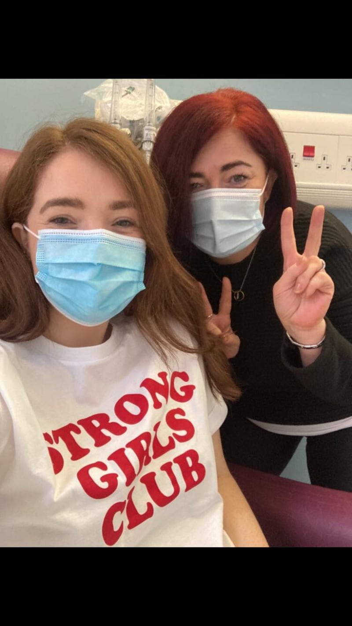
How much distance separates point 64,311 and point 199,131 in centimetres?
50

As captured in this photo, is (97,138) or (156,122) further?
(156,122)

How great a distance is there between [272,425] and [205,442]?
17.8 inches

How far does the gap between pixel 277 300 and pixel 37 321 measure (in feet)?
1.55

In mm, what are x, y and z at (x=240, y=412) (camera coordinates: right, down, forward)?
(179, 274, 1394)

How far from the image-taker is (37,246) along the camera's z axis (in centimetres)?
88

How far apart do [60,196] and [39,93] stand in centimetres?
89

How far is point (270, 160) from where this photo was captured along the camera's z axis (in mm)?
1161

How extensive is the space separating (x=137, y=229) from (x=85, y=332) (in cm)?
22

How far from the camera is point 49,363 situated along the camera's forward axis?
92cm

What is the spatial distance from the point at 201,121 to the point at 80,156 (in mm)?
320

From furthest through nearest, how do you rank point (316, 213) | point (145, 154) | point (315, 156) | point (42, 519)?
point (315, 156) > point (145, 154) > point (316, 213) > point (42, 519)

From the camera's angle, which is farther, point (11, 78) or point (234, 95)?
point (11, 78)

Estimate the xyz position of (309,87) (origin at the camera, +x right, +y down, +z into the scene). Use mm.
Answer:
(473, -797, 1785)

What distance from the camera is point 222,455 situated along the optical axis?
106 centimetres

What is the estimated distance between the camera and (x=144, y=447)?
2.95 ft

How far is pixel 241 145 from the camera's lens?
1.10 meters

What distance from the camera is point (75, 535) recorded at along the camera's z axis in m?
0.80

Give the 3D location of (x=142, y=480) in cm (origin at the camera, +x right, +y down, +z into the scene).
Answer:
(-6, 30, 90)

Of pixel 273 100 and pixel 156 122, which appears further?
pixel 273 100

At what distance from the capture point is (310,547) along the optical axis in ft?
3.07

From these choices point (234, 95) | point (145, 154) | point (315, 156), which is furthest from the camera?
point (315, 156)

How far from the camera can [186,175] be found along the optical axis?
1.10 meters
